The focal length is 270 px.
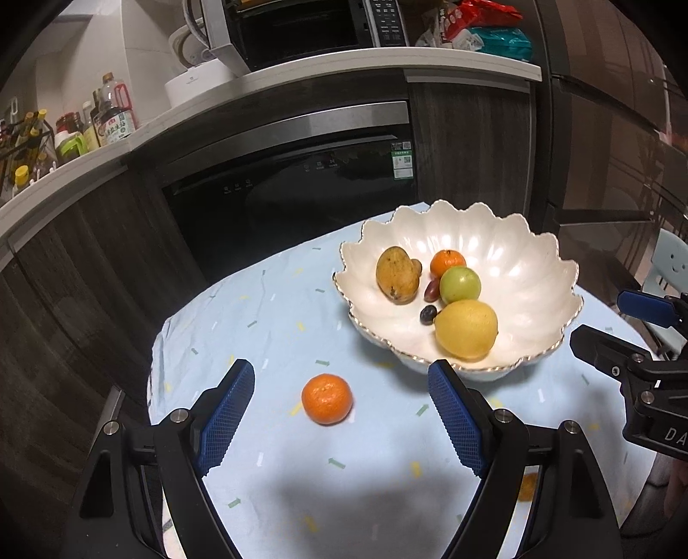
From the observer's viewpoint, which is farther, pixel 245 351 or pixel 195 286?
pixel 195 286

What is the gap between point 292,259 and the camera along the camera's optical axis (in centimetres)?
43.5

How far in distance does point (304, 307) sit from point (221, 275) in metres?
0.448

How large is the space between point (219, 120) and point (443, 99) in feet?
1.516

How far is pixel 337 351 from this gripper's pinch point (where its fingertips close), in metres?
0.157

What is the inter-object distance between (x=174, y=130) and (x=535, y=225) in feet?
3.030

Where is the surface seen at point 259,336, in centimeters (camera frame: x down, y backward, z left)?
(5.4, -31.8, 10.2)

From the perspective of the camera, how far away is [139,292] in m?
0.461

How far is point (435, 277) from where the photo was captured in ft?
1.036

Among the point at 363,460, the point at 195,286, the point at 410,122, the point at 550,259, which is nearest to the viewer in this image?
the point at 363,460

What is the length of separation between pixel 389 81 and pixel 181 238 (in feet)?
2.004

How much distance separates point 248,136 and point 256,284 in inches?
12.39

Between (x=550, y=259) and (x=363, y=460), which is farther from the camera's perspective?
(x=550, y=259)

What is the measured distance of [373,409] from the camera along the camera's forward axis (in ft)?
0.742

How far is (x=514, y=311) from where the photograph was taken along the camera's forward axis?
0.262m

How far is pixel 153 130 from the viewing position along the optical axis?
1.240 ft

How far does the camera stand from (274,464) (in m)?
0.194

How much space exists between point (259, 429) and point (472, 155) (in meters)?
0.635

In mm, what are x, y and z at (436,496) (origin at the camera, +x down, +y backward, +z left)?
(160, -152, -75)

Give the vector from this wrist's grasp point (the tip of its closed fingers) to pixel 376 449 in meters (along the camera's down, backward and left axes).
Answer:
(0.099, -0.065, -0.031)

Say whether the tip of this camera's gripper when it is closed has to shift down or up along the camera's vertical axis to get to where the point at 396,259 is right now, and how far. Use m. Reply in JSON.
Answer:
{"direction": "up", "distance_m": 0.076}

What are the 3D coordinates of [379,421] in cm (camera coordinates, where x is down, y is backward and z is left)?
(11.5, -21.6, -3.5)

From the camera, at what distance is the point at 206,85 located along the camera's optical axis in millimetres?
514

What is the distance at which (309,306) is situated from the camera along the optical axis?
1.126 feet

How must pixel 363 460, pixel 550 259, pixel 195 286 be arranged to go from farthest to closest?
pixel 195 286
pixel 550 259
pixel 363 460

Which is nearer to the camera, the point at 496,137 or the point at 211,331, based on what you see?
the point at 211,331

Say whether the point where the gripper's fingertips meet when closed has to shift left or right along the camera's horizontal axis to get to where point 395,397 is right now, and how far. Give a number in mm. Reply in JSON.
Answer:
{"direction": "right", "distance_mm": 52}
